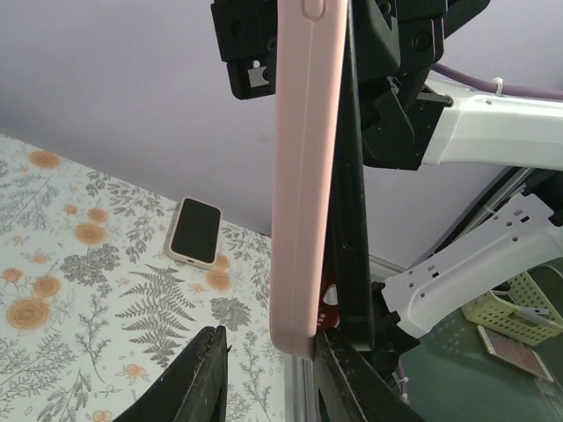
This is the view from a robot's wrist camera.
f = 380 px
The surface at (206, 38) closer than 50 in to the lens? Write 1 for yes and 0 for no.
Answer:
1
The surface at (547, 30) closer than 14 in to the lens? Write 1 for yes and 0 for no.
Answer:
0
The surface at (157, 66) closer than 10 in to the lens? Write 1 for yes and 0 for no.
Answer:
0
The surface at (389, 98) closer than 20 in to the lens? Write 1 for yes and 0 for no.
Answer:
1
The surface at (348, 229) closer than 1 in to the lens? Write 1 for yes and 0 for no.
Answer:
0
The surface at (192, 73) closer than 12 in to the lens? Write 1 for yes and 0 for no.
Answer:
0
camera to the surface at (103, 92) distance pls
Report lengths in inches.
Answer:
about 24.3 in
